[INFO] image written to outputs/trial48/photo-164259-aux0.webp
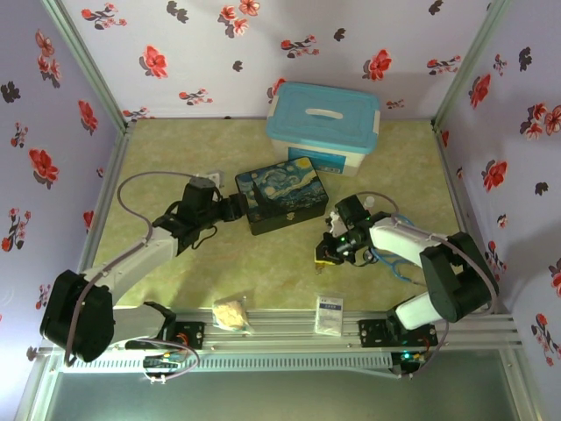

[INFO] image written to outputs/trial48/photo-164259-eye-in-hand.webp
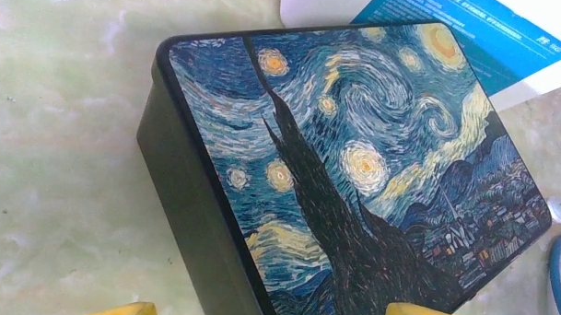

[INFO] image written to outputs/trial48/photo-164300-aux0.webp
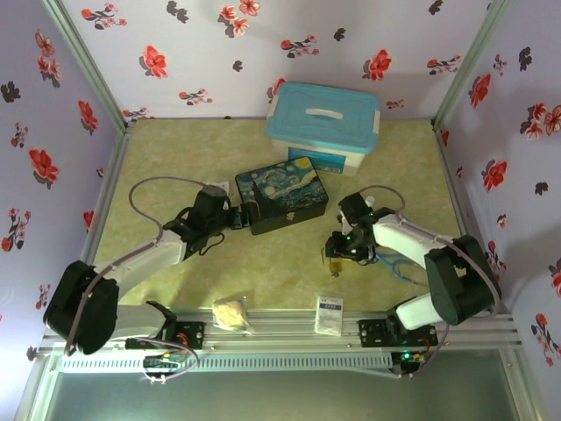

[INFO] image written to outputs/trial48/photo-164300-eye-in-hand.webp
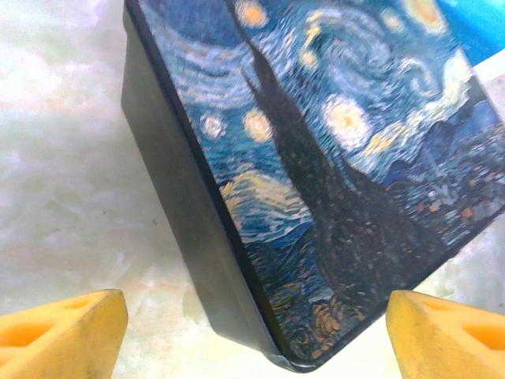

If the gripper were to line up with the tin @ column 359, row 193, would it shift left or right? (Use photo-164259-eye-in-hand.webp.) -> Right
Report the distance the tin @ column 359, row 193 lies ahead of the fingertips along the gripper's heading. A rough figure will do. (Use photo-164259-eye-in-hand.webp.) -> 9 centimeters
